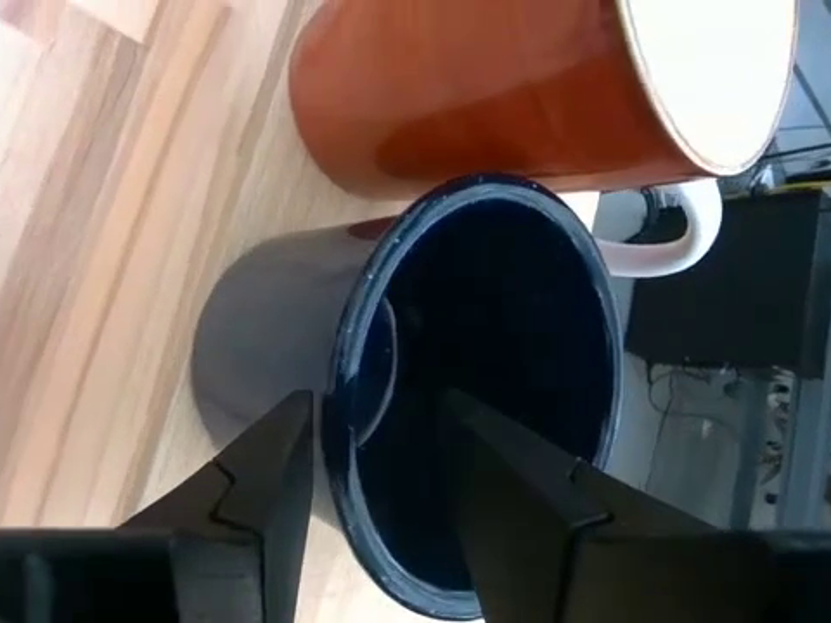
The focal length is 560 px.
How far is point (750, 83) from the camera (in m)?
0.132
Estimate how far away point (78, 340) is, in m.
0.302
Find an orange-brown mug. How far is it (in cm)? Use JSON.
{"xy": [580, 94], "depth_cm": 11.8}
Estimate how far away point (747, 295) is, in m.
1.934
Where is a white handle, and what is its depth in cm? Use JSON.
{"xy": [634, 260], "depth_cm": 18.1}
